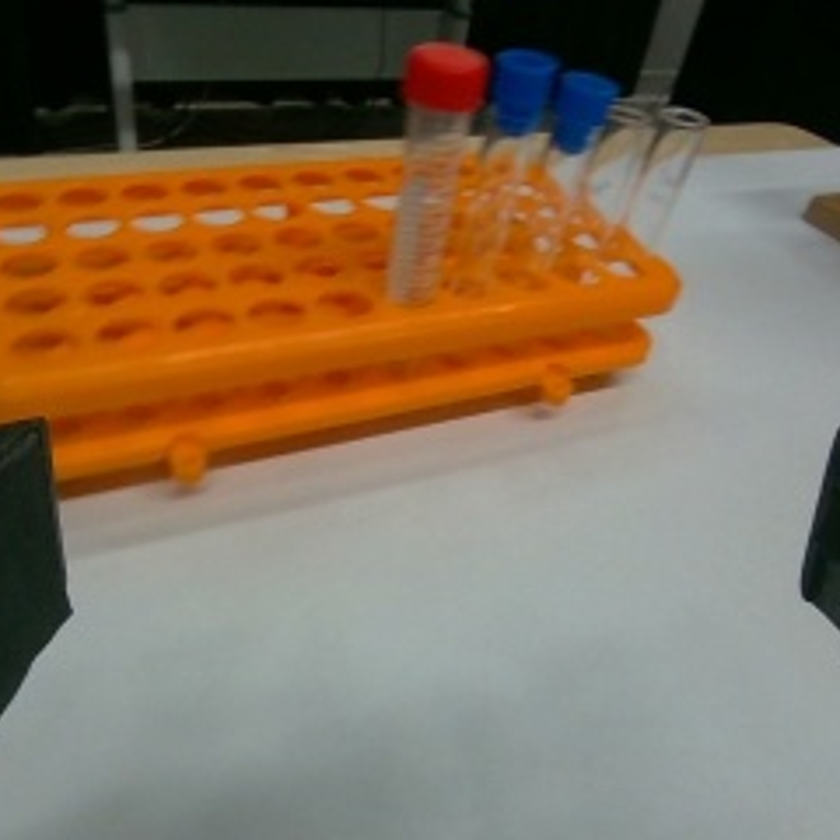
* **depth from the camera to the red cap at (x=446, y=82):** 197 mm
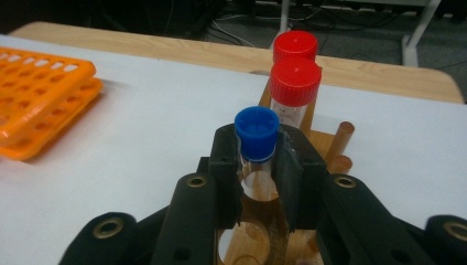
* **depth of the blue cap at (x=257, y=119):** 89 mm
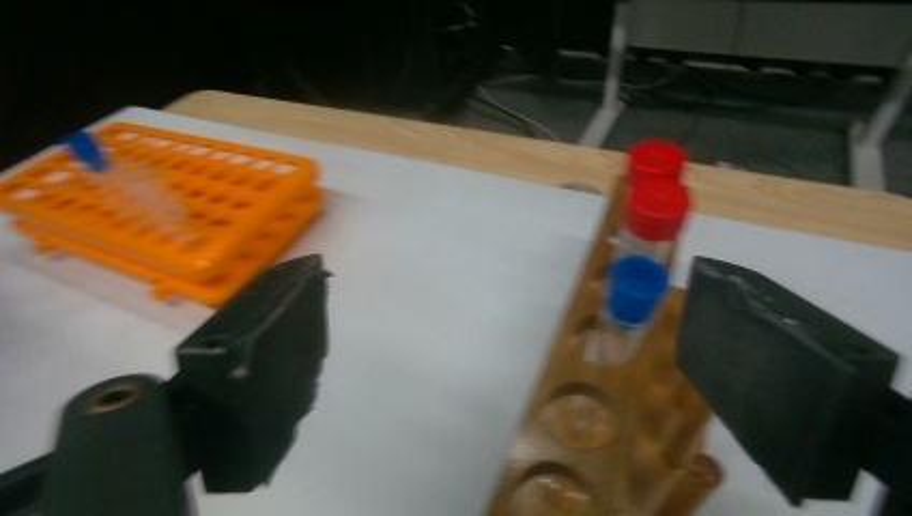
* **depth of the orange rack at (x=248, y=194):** 323 mm
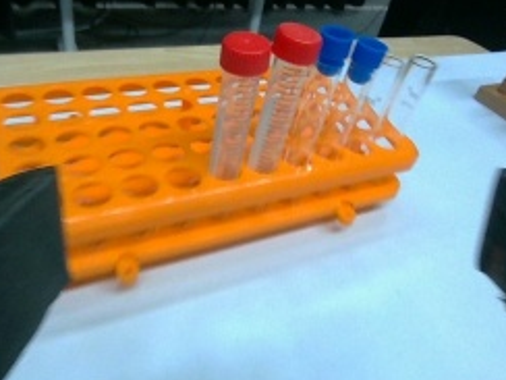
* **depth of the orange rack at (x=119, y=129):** 254 mm
